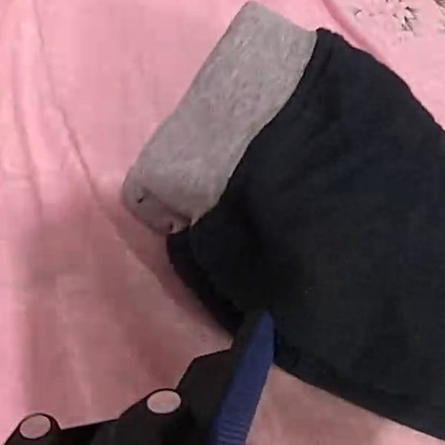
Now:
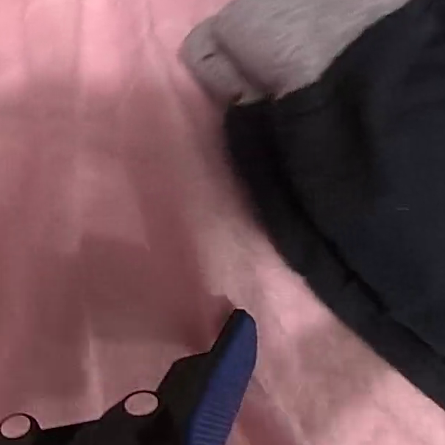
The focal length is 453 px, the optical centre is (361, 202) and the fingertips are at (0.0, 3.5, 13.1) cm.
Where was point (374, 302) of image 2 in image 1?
[327, 369]
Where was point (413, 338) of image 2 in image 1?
[368, 388]
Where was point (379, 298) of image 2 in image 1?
[329, 365]
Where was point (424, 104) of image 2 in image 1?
[321, 186]
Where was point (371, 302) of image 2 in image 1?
[325, 369]
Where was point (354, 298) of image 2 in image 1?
[311, 369]
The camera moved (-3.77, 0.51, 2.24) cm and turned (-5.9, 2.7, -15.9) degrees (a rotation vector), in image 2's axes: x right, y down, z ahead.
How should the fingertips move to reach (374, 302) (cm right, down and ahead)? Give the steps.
Match in image 1: (327, 369)
Lens distortion: small
With the camera's turn undone = (327, 369) rotated by (5.9, -2.7, 15.9) degrees = (270, 301)
Parallax in x = 270 - 374 = -104 px
Pixels from centre = 270 - 361 = -91 px
Depth = (focal length * move right - pixels from centre * move ahead) / parallax = (453 * (-3.77) - (-91) * 2.24) / (-104) = (-1707.81 - (-203.84)) / (-104) = -1503.97 / (-104) = 14.5 cm
Right of the camera = (x - centre x) * depth / focal length = (374 - 361) * 14.5 / 453 = 0.4 cm
Down from the camera = (y - centre y) * depth / focal length = (302 - 202) * 14.5 / 453 = 3.2 cm
Offset = (right, down, depth) - fingertips = (0.4, 3.2, 14.5) - (0.0, 3.5, 13.1) = (0.4, -0.3, 1.4) cm
If I closed now, would that point be between the fingertips? maybe
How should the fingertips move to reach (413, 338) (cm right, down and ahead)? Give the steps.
Match in image 1: (368, 388)
Lens distortion: large, but it mostly cancels out here
With the camera's turn undone = (368, 388) rotated by (5.9, -2.7, 15.9) degrees = (304, 329)
Parallax in x = 304 - 413 = -109 px
Pixels from centre = 304 - 361 = -57 px
Depth = (focal length * move right - pixels from centre * move ahead) / parallax = (453 * (-3.77) - (-57) * 2.24) / (-109) = (-1707.81 - (-127.68)) / (-109) = -1580.13 / (-109) = 14.5 cm
Right of the camera ~ 1.7 cm
Down from the camera ~ 4.5 cm
Offset = (right, down, depth) - fingertips = (1.7, 4.5, 14.5) - (0.0, 3.5, 13.1) = (1.7, 1.0, 1.4) cm
If I closed now, would that point be between the fingertips? maybe
